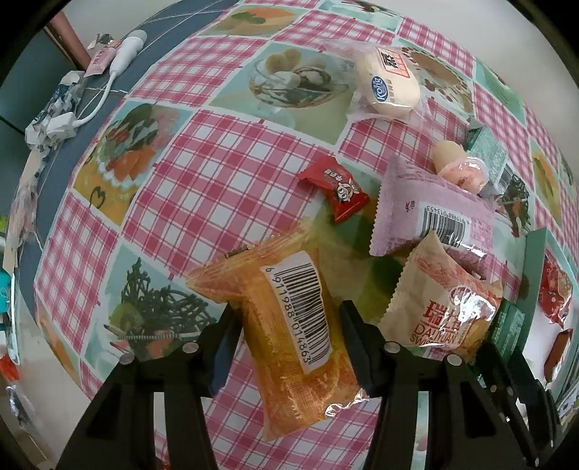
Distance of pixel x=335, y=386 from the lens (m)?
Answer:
About 0.087 m
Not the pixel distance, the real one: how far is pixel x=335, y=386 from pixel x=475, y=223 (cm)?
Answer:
About 12.2 cm
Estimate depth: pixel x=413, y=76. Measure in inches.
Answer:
About 4.4 in
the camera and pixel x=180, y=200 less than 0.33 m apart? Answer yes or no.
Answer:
Yes
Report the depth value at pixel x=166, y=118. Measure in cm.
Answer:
About 15.3 cm
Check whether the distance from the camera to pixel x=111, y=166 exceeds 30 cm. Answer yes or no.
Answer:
No
